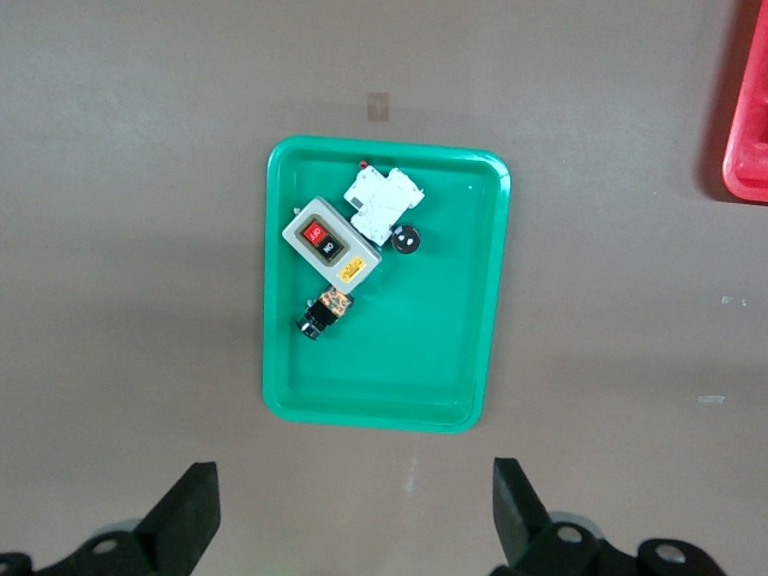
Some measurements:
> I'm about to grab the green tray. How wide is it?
I'd estimate 266 mm.
